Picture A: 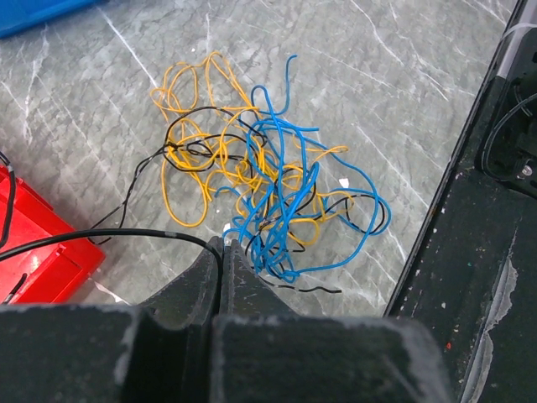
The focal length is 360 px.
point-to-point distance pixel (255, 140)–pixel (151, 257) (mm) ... 126
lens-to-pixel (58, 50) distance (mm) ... 302
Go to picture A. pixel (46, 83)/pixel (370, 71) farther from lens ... pixel (370, 71)
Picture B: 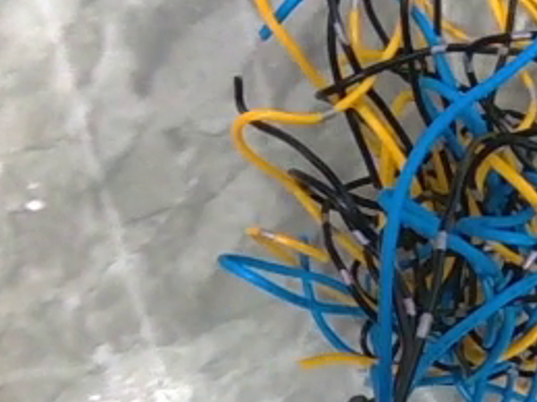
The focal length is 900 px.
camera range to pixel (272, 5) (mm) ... 183
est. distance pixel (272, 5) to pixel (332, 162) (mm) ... 33
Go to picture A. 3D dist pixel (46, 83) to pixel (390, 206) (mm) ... 306
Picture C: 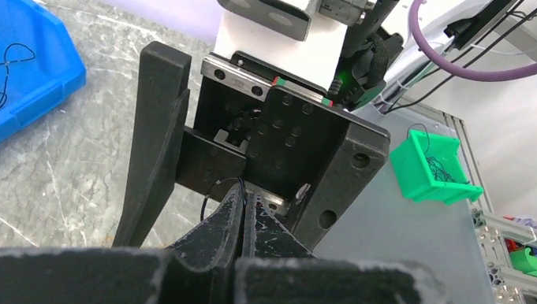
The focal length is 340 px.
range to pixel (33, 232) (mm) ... 386
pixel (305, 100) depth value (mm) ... 150
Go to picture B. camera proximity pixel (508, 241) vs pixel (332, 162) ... pixel (508, 241)
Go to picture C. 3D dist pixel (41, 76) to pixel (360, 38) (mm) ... 477
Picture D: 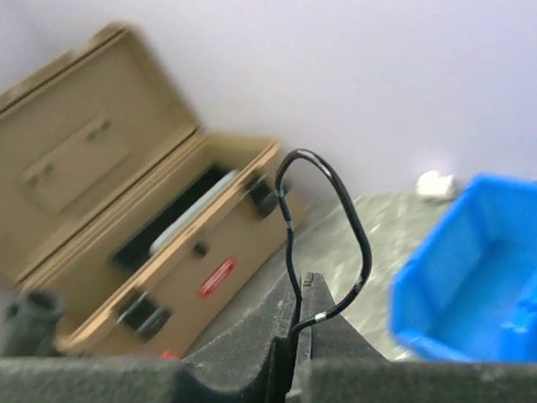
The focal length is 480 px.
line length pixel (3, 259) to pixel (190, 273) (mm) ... 321
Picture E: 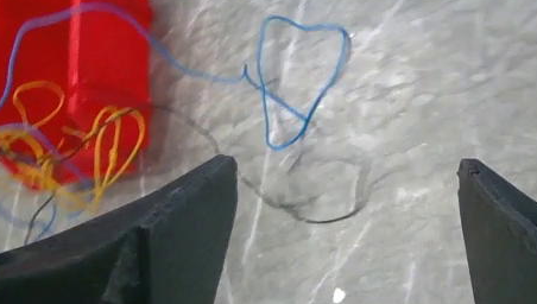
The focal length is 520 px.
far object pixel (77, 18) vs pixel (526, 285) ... pixel (77, 18)
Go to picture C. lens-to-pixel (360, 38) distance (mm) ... 210
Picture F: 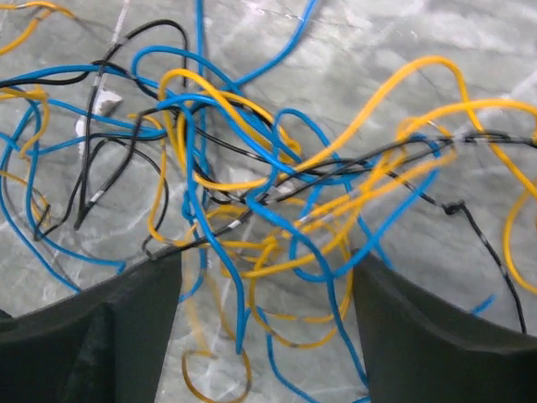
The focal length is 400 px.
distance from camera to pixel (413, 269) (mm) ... 147
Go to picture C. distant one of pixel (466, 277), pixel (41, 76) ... pixel (466, 277)
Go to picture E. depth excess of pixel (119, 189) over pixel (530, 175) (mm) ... 196
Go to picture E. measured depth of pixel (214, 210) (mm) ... 133
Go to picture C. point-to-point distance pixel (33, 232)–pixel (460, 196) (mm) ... 709
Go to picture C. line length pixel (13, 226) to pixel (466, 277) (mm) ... 717
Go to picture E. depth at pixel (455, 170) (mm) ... 314
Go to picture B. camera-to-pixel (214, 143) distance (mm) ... 185
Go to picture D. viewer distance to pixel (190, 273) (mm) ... 733
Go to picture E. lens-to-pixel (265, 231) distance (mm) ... 392
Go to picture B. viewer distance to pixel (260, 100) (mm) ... 185
